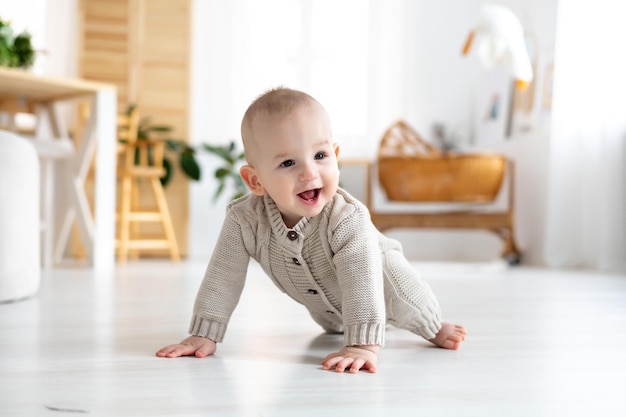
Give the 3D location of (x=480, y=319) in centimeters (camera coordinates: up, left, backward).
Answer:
(-28, -43, -195)

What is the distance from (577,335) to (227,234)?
0.81 meters

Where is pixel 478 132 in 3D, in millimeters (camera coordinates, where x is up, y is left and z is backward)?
(547, -1192, -5527)

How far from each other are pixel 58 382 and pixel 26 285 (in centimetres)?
129

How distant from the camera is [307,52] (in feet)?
18.1

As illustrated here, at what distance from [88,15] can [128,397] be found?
4663 mm

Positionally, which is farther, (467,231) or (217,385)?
(467,231)

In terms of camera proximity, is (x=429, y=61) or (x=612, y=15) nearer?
(x=612, y=15)

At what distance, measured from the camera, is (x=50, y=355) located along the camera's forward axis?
1.33 m

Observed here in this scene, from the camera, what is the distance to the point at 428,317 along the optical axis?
1446 mm

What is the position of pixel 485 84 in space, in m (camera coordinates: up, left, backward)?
(0.88, -1.22, -5.43)

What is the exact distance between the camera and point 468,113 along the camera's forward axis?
18.5 ft

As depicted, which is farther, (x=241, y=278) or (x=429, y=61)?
(x=429, y=61)

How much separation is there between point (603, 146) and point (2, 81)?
9.84ft

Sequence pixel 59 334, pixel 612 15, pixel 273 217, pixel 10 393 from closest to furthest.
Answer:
pixel 10 393, pixel 273 217, pixel 59 334, pixel 612 15

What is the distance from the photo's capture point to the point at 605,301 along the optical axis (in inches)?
96.0

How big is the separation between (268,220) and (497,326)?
73cm

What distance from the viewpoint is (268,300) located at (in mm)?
2400

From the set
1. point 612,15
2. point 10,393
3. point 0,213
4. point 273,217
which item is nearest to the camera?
point 10,393

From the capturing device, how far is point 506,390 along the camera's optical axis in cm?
106

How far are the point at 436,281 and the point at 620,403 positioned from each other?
2281 millimetres

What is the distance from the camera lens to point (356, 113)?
218 inches

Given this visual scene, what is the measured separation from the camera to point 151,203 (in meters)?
5.20
